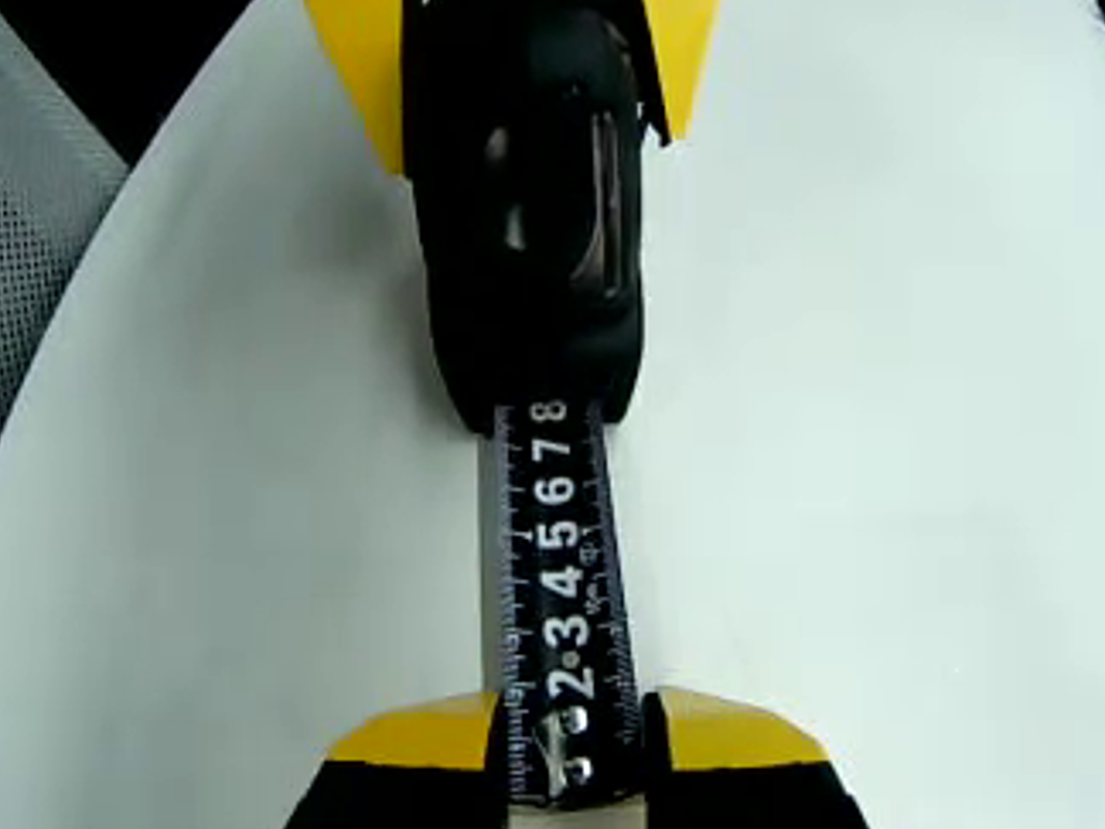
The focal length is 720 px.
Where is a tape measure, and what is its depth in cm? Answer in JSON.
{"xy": [571, 697], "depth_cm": 11.3}
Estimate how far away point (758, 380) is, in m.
0.171
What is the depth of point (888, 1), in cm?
33.8
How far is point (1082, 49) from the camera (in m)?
0.320
